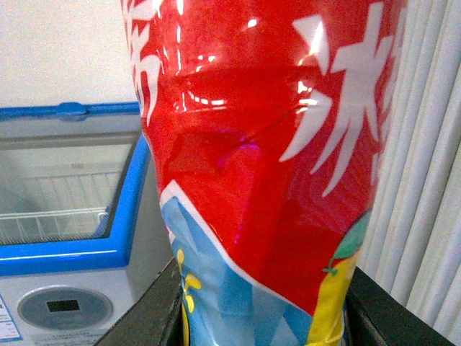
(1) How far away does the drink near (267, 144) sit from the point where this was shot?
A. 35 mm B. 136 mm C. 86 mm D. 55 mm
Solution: D. 55 mm
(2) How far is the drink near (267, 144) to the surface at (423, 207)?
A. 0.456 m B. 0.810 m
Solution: A. 0.456 m
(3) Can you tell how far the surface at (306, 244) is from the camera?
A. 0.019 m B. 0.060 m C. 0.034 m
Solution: B. 0.060 m
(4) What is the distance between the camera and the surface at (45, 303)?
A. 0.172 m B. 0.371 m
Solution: B. 0.371 m
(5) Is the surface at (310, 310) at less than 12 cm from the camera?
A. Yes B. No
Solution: A. Yes
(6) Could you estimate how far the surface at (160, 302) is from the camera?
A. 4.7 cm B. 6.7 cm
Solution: B. 6.7 cm
